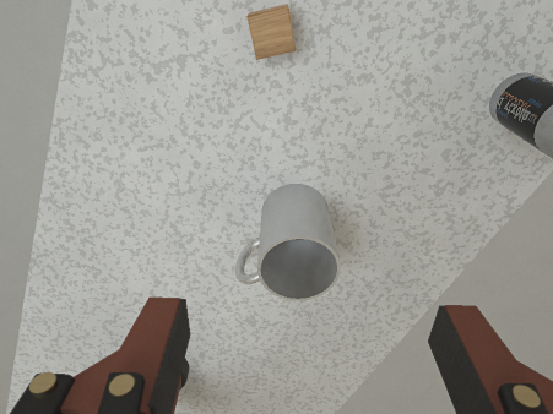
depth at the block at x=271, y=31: 32.9 cm.
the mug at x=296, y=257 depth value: 44.5 cm.
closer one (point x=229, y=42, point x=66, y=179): Point x=229, y=42.
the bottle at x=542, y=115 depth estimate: 31.7 cm.
